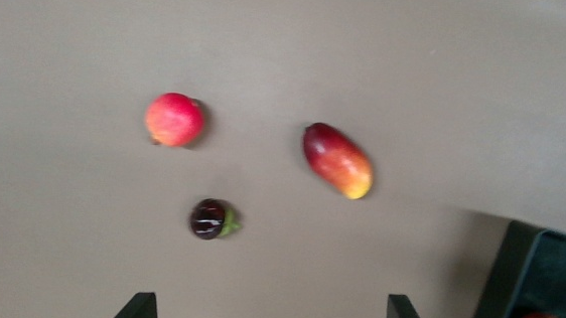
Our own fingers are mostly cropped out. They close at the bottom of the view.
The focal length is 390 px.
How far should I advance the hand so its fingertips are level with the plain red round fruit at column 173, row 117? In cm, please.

39.7 cm

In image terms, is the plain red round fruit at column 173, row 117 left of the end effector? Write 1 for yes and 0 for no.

1

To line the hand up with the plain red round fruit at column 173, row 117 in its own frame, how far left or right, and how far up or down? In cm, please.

left 16.4 cm, up 9.9 cm

